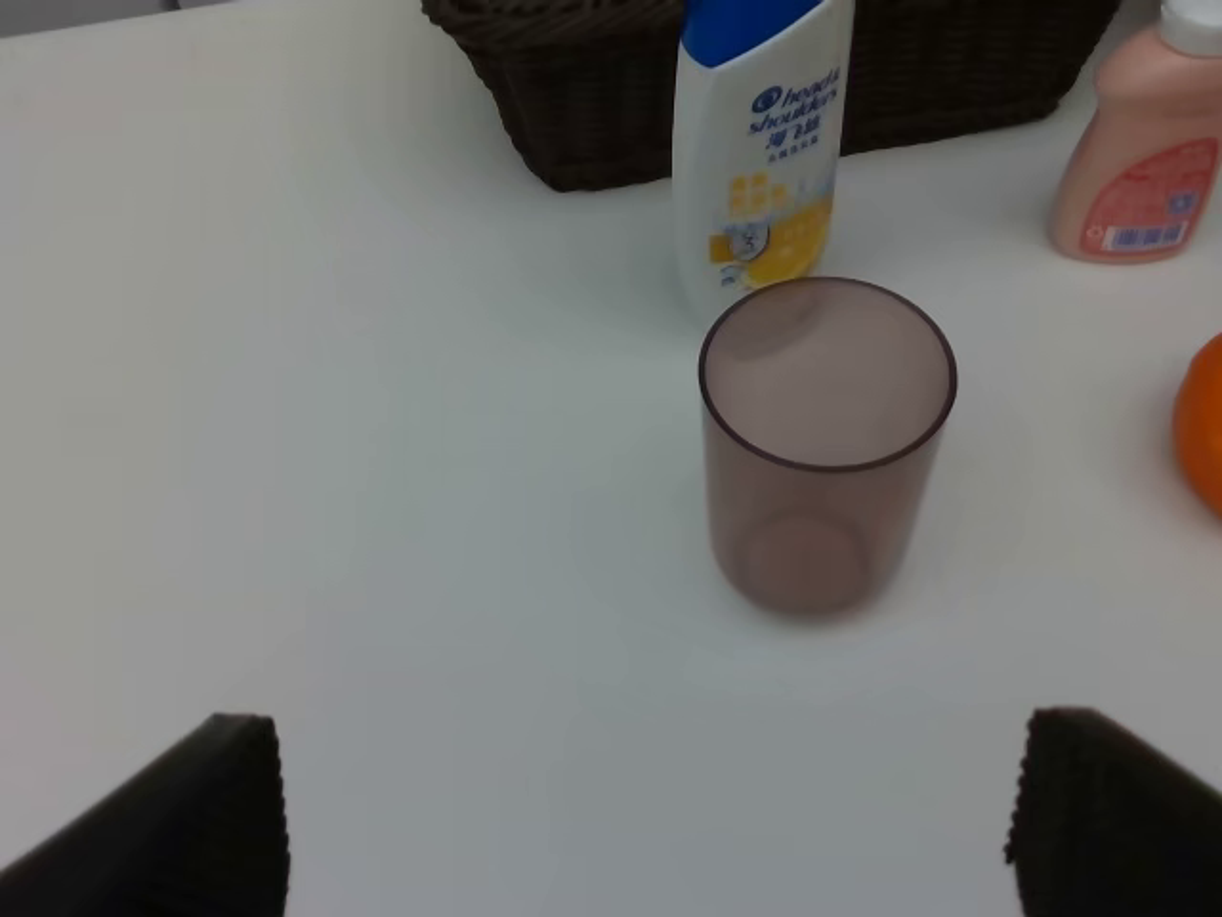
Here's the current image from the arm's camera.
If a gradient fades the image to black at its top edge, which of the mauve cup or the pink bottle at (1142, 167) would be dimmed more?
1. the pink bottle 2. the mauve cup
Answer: 1
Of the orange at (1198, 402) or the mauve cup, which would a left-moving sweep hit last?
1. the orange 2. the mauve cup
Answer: 2
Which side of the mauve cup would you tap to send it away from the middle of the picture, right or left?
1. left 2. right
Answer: 1
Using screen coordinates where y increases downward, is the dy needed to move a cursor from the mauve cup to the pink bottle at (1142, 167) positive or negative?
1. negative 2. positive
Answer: 1
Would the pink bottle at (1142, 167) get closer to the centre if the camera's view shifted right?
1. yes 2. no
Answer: 1
